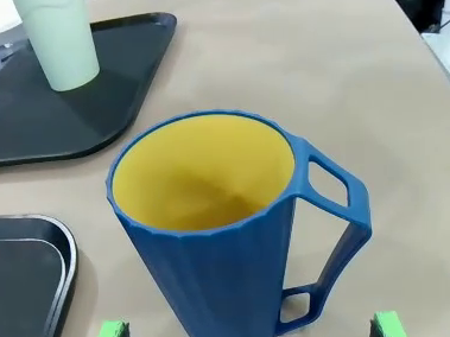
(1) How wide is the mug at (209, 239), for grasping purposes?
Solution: 9.0 cm wide.
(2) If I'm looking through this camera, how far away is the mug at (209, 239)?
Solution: Depth: 14.6 cm.
